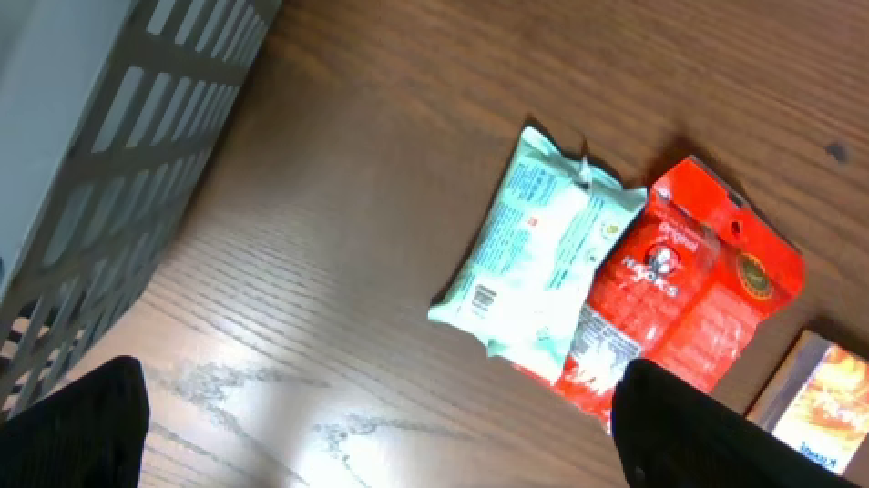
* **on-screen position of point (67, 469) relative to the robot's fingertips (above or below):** below
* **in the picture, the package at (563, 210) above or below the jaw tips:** above
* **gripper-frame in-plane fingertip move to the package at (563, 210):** 109 mm right and 94 mm down
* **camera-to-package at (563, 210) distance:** 345 mm
